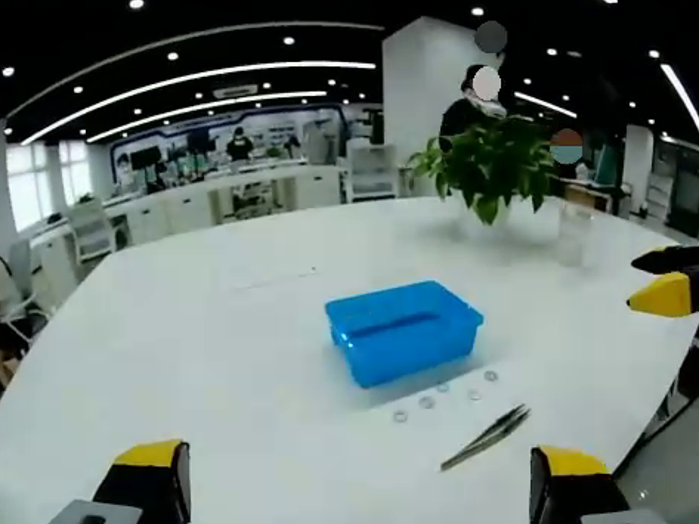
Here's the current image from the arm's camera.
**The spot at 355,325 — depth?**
The depth is 41.7cm.

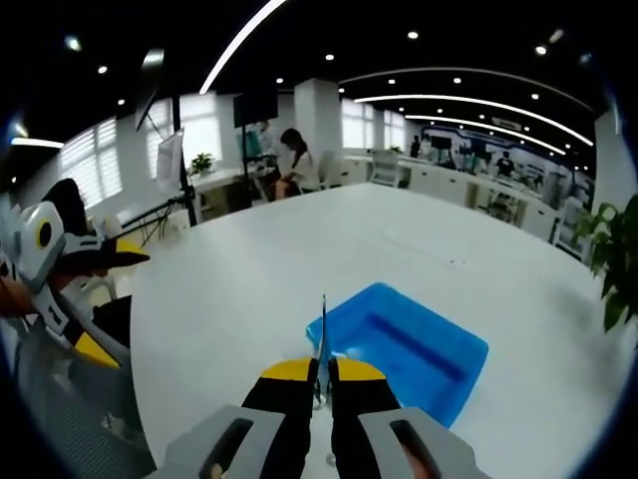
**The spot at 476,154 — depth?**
The depth is 363.5cm.

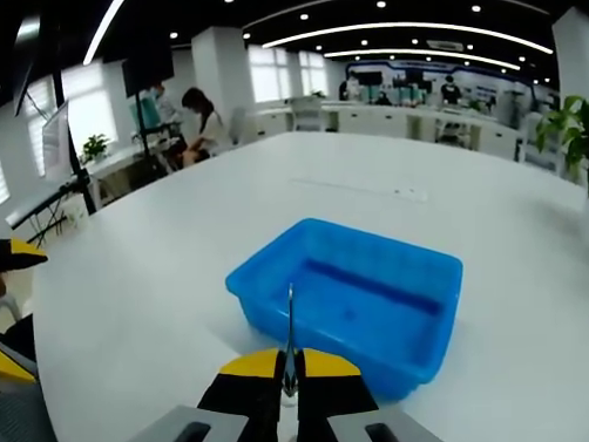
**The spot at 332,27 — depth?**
The depth is 376.4cm.

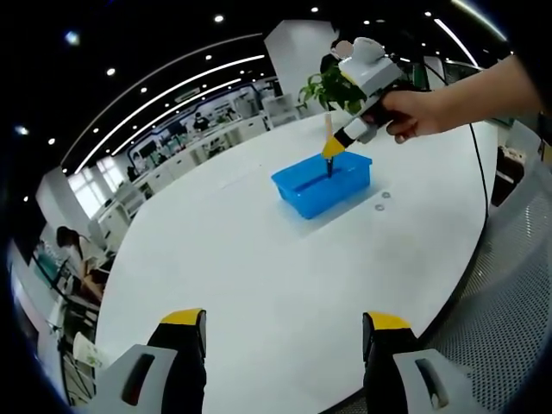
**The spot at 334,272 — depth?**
The depth is 21.8cm.

